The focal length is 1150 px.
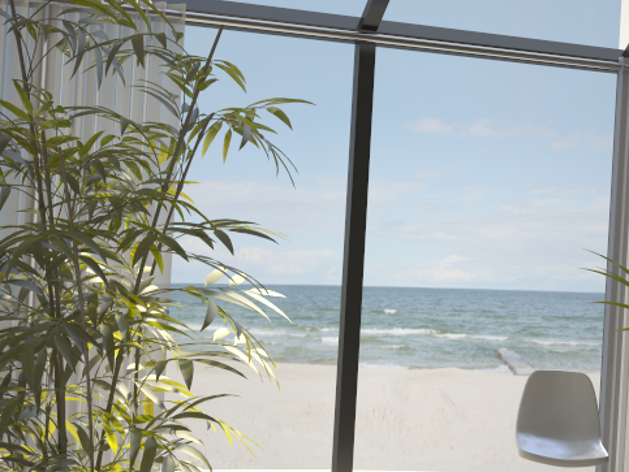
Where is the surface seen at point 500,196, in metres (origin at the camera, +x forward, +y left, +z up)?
(15.76, -2.56, 0.54)

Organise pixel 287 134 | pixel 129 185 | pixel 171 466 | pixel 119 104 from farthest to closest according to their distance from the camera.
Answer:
1. pixel 287 134
2. pixel 119 104
3. pixel 129 185
4. pixel 171 466

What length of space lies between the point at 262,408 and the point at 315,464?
107cm

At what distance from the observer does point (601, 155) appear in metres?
15.8

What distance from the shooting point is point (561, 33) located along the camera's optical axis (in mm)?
15701

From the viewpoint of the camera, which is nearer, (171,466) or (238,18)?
(171,466)

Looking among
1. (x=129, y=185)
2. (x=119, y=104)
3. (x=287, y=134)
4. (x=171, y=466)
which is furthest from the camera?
(x=287, y=134)

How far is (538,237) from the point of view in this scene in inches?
622

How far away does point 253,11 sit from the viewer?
474 centimetres

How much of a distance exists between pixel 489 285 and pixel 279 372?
122 inches

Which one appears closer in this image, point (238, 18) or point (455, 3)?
point (238, 18)

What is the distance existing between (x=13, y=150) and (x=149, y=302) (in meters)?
0.35

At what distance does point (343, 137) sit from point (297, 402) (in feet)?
11.9

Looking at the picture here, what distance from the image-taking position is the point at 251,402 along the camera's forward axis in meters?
15.5

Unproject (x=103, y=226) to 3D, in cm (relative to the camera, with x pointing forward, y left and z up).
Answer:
(444, 80, 4)

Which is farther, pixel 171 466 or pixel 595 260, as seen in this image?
pixel 595 260

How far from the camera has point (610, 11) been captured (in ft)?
51.5

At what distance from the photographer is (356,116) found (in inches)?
194

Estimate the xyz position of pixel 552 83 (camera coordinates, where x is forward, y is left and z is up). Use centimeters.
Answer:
(1573, -329, 210)

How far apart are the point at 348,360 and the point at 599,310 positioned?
37.9ft

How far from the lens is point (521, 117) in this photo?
15738 mm

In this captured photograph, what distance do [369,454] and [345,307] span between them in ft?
36.5

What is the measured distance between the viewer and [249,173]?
15.3 m
